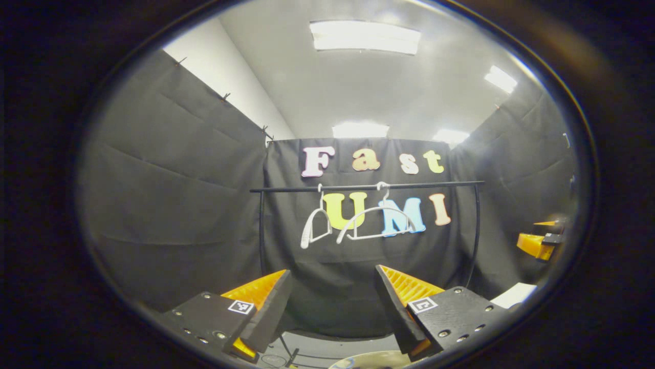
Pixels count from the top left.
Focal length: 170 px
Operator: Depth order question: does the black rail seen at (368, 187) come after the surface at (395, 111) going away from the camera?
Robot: no
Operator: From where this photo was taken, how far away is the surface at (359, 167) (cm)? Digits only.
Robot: 128.6
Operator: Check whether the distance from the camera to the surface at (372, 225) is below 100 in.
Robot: yes
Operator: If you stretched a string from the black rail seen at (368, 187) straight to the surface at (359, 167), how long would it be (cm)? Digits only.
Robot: 77.7
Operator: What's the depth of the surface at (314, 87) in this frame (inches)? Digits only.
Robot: 79.7
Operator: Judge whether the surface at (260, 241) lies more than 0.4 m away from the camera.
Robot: yes
